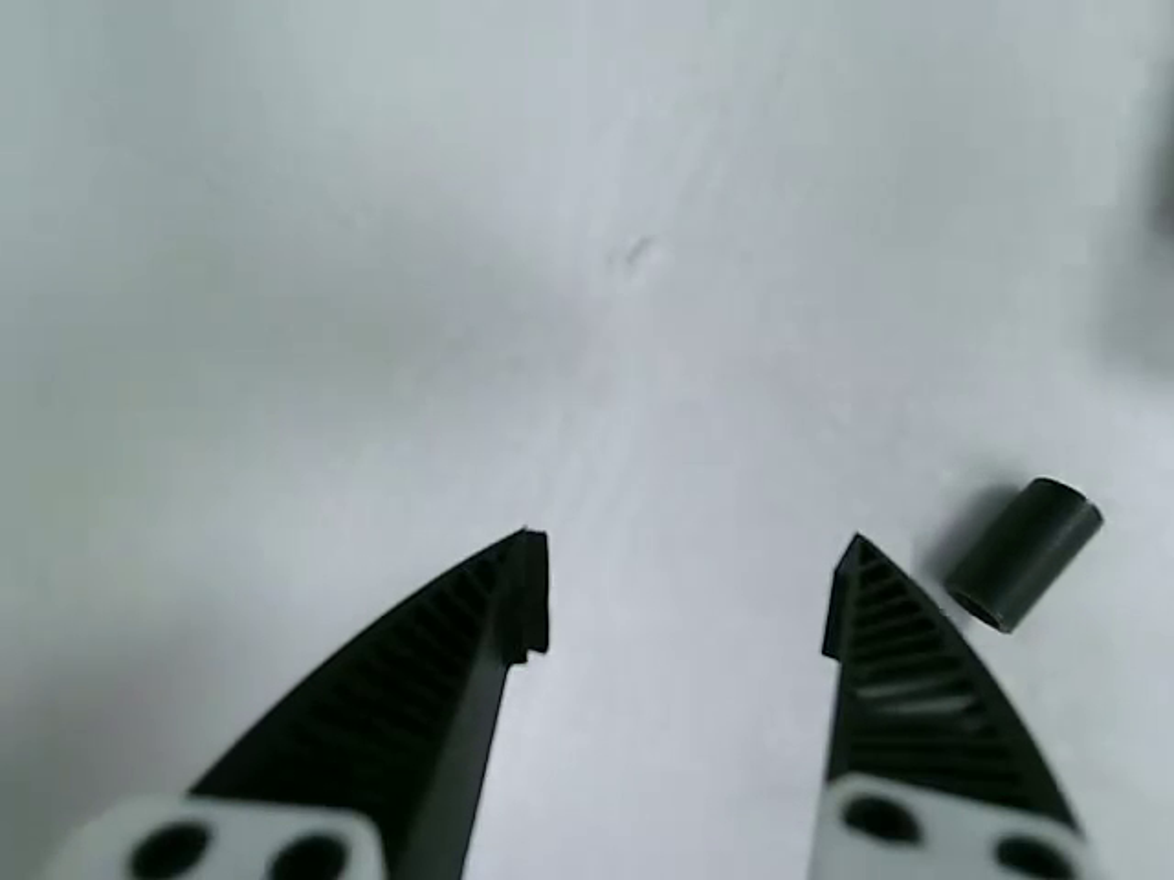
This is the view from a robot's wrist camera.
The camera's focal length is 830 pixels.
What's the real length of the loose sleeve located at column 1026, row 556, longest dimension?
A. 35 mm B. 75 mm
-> A
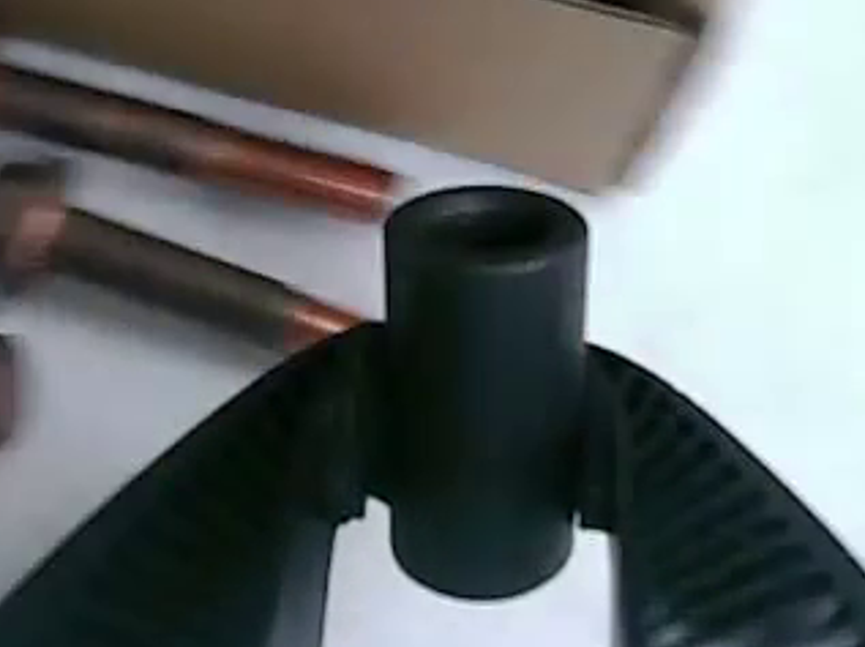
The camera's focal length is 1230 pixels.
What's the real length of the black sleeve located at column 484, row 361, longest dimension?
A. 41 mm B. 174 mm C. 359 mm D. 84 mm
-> A
